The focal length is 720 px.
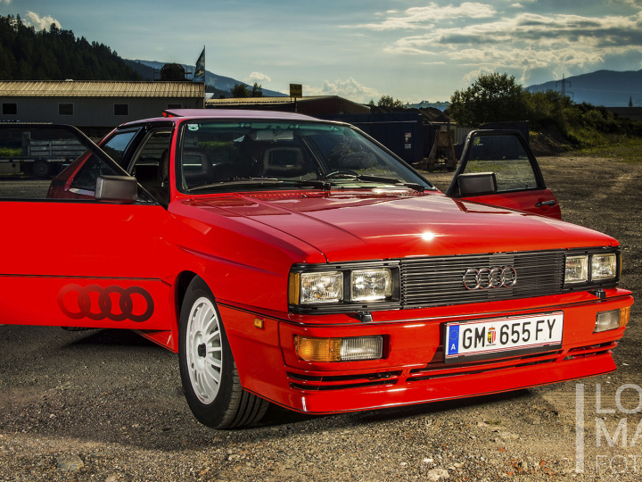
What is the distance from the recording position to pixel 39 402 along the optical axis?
3650mm

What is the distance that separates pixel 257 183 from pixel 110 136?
174cm

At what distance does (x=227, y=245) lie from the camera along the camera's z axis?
3033mm

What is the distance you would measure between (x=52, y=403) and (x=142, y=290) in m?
0.72

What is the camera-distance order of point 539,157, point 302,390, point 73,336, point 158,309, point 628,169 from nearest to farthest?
point 302,390
point 158,309
point 73,336
point 628,169
point 539,157

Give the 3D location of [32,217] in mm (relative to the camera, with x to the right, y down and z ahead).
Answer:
(-1599, -131, 3947)

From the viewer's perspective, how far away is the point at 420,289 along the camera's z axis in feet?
9.11

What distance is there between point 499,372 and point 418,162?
2916cm

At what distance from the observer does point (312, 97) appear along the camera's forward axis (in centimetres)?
6406

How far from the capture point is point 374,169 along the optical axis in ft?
14.2

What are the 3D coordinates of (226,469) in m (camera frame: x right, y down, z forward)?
(-0.37, 0.89, 2.79)

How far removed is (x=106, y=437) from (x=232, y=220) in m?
1.11

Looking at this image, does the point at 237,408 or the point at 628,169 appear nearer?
the point at 237,408

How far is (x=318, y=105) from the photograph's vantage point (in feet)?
207

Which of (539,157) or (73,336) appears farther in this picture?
(539,157)

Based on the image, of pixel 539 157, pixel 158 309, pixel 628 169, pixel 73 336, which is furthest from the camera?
pixel 539 157

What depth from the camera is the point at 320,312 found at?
264 centimetres

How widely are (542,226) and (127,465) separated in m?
2.06

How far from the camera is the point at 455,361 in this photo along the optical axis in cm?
280

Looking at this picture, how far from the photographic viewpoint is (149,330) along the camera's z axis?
3.92 meters

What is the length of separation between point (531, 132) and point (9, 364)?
5139 centimetres

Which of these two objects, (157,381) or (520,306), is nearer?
(520,306)

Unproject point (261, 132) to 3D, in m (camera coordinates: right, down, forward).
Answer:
(-0.36, -0.66, 4.36)
